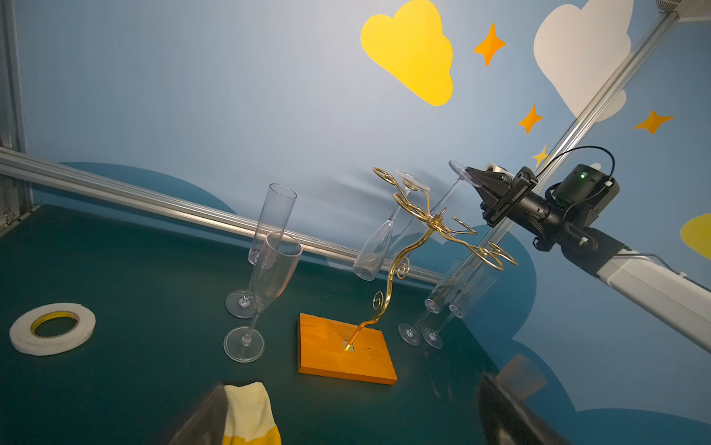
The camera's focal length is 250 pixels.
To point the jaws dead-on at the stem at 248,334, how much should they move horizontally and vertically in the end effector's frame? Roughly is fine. left by 7 inches and down by 9 inches
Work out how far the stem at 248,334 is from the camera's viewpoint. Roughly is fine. ~16 inches
